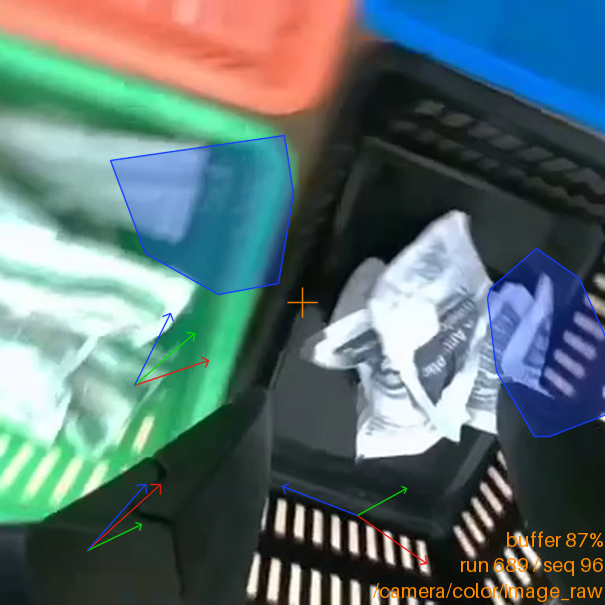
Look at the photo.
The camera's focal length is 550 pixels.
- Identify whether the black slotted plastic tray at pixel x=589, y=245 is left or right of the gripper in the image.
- Looks like right.
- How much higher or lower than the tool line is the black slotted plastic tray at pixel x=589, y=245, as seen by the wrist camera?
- About 1.6 cm up.
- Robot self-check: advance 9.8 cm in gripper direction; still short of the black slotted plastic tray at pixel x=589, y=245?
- No.
